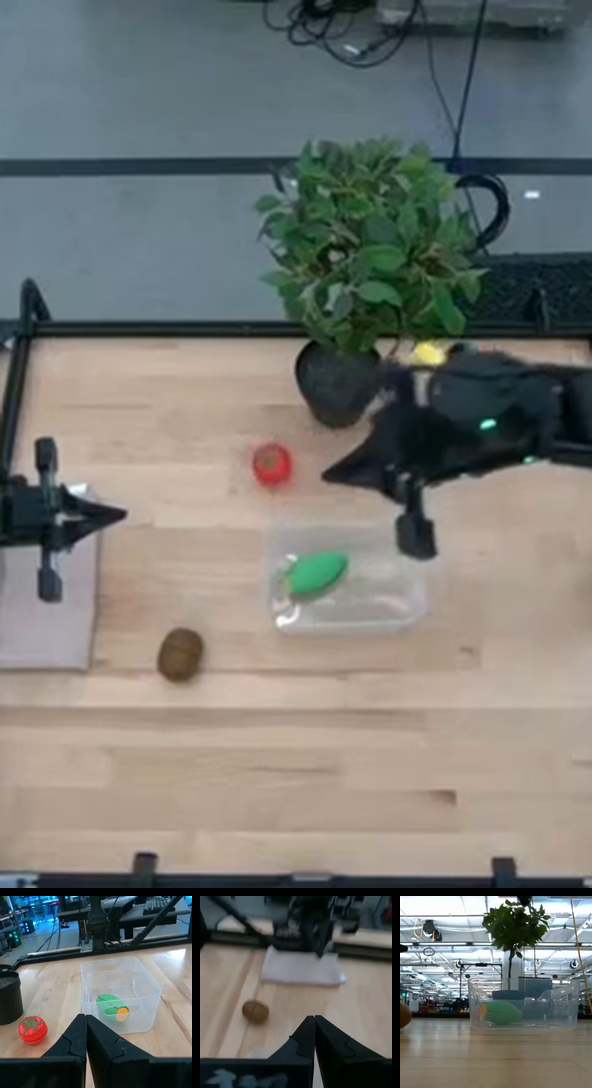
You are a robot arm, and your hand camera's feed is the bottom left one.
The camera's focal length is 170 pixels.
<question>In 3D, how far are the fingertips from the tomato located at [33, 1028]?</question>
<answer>approx. 0.229m</answer>
